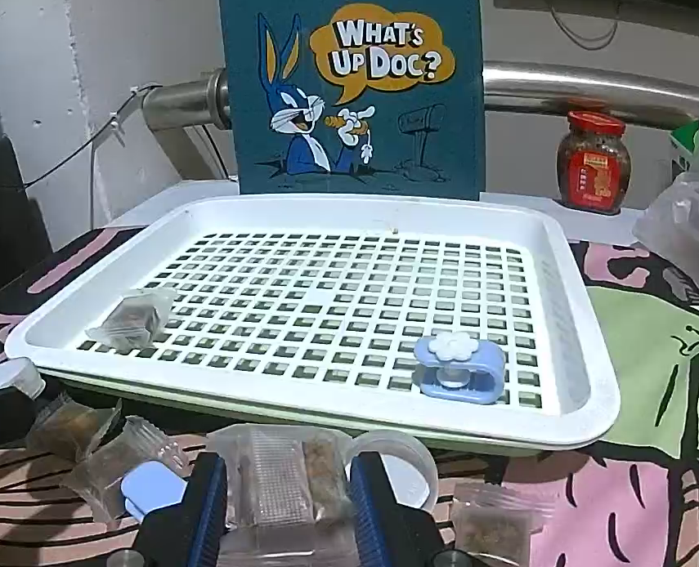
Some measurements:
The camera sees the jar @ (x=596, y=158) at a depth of 18.1 inches.
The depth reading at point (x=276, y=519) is 4.1 inches.
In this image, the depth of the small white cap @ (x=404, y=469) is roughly 6.8 inches.
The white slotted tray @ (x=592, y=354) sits 8.2 inches from the camera.
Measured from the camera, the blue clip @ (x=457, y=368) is 8.2 inches away.
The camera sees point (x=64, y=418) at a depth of 8.1 inches.
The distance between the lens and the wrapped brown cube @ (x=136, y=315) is 10.5 inches.
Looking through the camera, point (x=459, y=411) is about 7.1 inches away.
